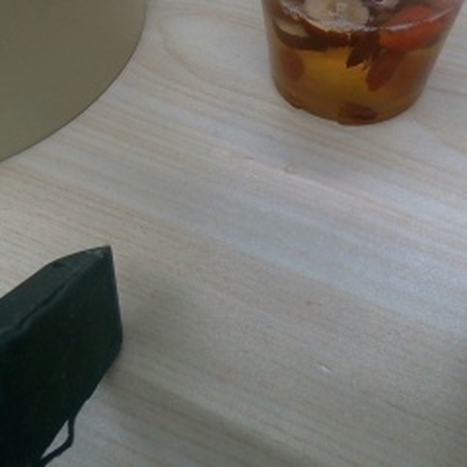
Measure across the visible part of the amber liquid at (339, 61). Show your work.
Actual size ≈ 4.4 cm
Endpoints: (270, 61), (432, 63)
Size in the image = √((432 - 270)² + (63 - 61)²) = 162 px
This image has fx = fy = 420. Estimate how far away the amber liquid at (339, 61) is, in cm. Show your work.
Depth = focal length × actual size / size in the image = 420 × 4.4 / 162 = 11.4 cm
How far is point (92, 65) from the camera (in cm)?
12.4
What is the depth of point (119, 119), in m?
0.13
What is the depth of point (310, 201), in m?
0.11
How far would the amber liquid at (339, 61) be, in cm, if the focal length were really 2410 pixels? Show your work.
Depth = focal length × actual size / size in the image = 2410 × 4.4 / 162 = 65.5 cm
